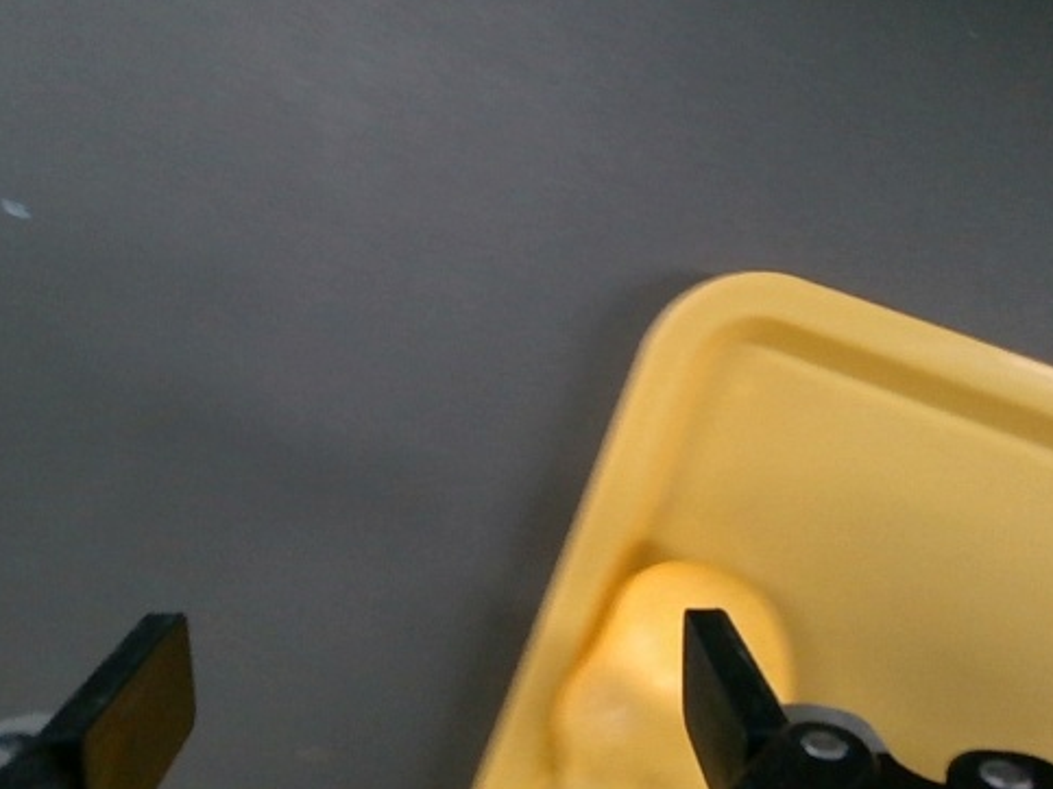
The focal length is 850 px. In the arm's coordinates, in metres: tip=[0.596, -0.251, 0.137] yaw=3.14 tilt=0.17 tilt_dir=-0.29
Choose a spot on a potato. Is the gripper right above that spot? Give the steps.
Potato: at (661, 681)
Going straight down, the gripper lands at: (529, 500)
Error right in the picture ≈ 0.046 m
Error up in the picture ≈ -0.046 m
Picture right, in the arm's axes = (cos(yaw), sin(yaw)) = (cos(3.14), sin(3.14)) = (-1.000, 0.002)
Picture up, in the arm's axes = (-sin(yaw), cos(yaw)) = (-0.002, -1.000)
Move = error right × picture right + error up × picture up = 0.046 × (-1.000, 0.002) + (-0.046) × (-0.002, -1.000) = (-0.046, 0.046) m
Goal = tip + move = (0.596, -0.251) + (-0.046, 0.046) = (0.550, -0.205) m
Length of the move = √((-0.046)² + 0.046²) = 0.065 m
Lined up (within 0.02 m)? 0.065 ≥ 0.02, so no
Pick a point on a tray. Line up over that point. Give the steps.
Tray: at (966, 535)
Going straight down, the gripper lands at: (529, 500)
Error right in the picture ≈ 0.149 m
Error up in the picture ≈ -0.009 m
Picture right, in the arm's axes = (cos(yaw), sin(yaw)) = (cos(3.14), sin(3.14)) = (-1.000, 0.002)
Picture up, in the arm's axes = (-sin(yaw), cos(yaw)) = (-0.002, -1.000)
Move = error right × picture right + error up × picture up = 0.149 × (-1.000, 0.002) + (-0.009) × (-0.002, -1.000) = (-0.149, 0.009) m
Goal = tip + move = (0.596, -0.251) + (-0.149, 0.009) = (0.447, -0.242) m
Length of the move = √((-0.149)² + 0.009²) = 0.149 m
Lined up before moving (within 0.02 m)? 0.149 ≥ 0.02, so no
